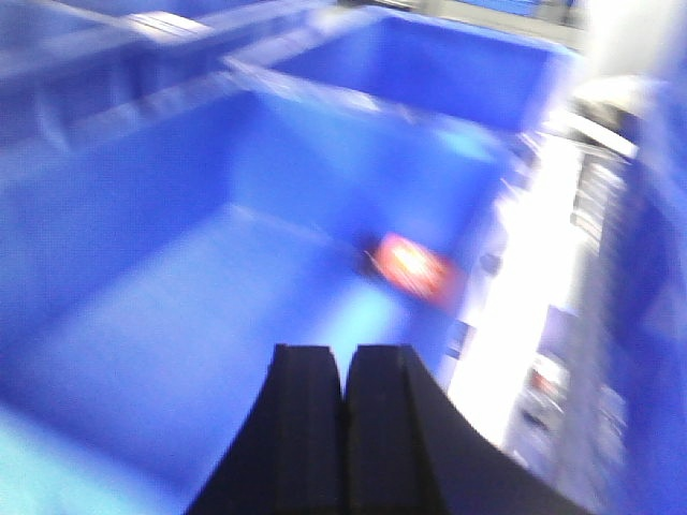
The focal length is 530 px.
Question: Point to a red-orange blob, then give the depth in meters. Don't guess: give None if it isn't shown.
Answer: 413,267, 0.546 meters

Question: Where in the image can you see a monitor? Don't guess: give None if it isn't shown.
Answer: None

